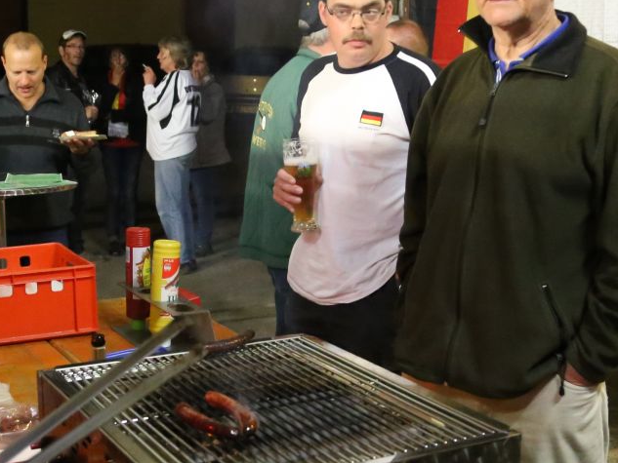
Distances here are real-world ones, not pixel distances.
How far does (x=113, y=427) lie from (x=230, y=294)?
5983 mm

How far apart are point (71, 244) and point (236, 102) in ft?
17.6

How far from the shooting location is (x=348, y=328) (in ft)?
11.2

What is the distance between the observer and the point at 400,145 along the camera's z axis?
3338 millimetres

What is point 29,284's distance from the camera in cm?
313

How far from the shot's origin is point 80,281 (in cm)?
322

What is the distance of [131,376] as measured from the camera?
1.93 m

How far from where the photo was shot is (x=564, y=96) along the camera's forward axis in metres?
2.44

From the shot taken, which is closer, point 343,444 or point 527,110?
point 343,444

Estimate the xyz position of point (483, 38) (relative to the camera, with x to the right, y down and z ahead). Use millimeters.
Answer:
(447, -492, 2673)

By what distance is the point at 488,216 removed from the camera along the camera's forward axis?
2493mm

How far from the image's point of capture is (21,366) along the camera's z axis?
2.91 meters

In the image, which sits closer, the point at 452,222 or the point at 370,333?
the point at 452,222

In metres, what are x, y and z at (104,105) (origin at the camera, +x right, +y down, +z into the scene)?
(-2.23, -1.37, 11.46)

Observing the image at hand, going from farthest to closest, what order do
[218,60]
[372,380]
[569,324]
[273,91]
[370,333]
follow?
1. [218,60]
2. [273,91]
3. [370,333]
4. [569,324]
5. [372,380]

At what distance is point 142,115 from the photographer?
1330cm

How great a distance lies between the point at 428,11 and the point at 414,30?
2353 millimetres

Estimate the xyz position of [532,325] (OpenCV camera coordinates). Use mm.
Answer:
(524, 221, 2425)

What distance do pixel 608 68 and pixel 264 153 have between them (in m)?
1.87

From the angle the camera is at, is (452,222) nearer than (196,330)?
No

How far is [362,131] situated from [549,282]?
1.08m

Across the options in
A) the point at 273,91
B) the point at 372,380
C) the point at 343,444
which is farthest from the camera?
the point at 273,91

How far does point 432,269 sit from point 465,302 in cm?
14
